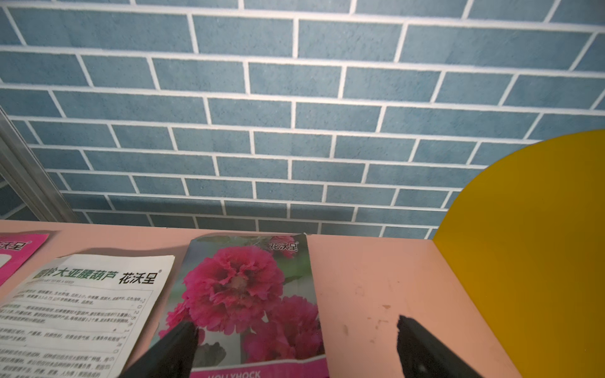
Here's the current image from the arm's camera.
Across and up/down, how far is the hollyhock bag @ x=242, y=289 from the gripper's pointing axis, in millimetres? 42 mm left / 46 mm down.
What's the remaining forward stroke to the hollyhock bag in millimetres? About 60 mm.
